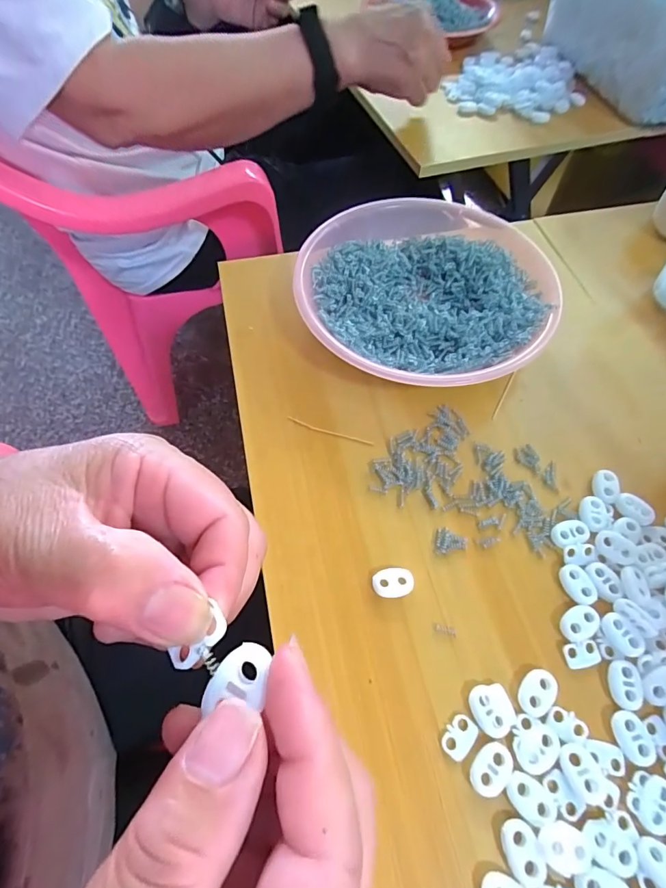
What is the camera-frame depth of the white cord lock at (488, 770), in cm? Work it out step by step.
Opposite edges: (491, 741), (491, 798)
Physical span across the line of sight: about 2.6 cm
Span in the image = 798 - 741 = 57 px
Focal length: about 440 px
Distance = focal length * physical span / span in the image = 440 * 2.6 / 57 = 20.1 cm
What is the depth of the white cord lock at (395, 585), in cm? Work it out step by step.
Opposite edges: (371, 582), (414, 582)
Physical span across the line of sight: about 2.4 cm
Span in the image = 414 - 371 = 43 px
Distance = focal length * physical span / span in the image = 440 * 2.4 / 43 = 24.6 cm
